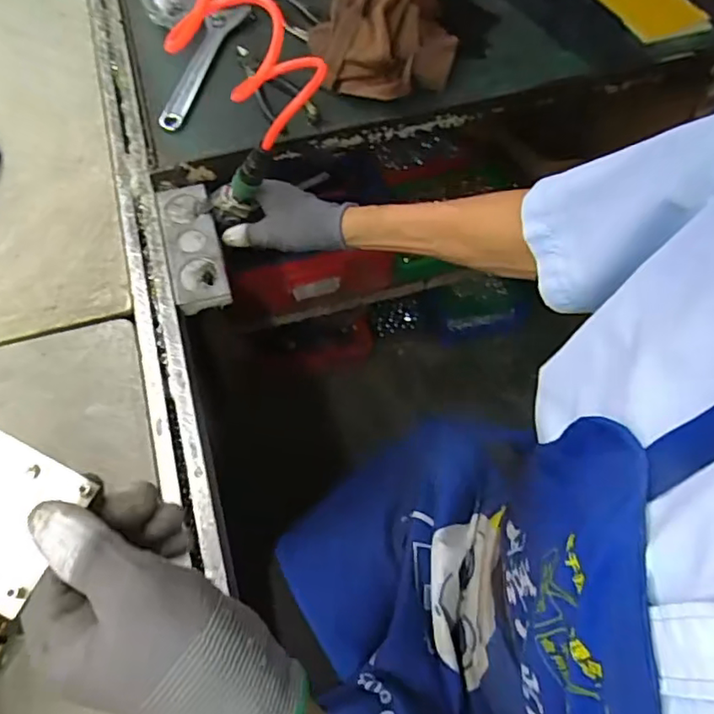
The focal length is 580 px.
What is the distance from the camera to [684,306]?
272 millimetres

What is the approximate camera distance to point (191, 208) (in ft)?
2.06

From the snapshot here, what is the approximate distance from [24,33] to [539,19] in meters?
0.71

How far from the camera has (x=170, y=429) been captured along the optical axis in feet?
1.69

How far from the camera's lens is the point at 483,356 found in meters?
1.42

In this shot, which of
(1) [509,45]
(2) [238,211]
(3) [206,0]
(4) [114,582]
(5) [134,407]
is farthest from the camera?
(1) [509,45]

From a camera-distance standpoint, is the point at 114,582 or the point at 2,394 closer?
the point at 114,582

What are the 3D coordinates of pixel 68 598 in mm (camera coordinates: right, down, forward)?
(-123, 101, 249)

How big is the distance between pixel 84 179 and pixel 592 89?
63.7 cm

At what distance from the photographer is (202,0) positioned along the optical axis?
417mm

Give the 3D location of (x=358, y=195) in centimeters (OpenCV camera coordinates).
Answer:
(0.0, -30.5, 106.5)

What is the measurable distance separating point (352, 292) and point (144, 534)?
768mm

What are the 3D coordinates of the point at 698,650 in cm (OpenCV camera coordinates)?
(11.8, 10.1, 22.9)

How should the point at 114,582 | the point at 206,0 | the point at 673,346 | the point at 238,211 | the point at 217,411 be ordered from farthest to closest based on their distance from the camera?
the point at 217,411
the point at 238,211
the point at 206,0
the point at 673,346
the point at 114,582

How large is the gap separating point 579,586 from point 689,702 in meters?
0.09

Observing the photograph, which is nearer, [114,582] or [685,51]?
[114,582]

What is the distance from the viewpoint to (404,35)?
65.8 centimetres

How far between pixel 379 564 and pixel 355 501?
63mm

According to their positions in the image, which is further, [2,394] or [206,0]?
[2,394]

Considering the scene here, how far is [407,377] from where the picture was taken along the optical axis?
1.38 m

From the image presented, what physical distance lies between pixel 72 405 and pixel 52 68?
0.48 metres

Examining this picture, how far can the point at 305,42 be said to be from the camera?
2.365ft

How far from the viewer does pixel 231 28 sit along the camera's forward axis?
2.273ft
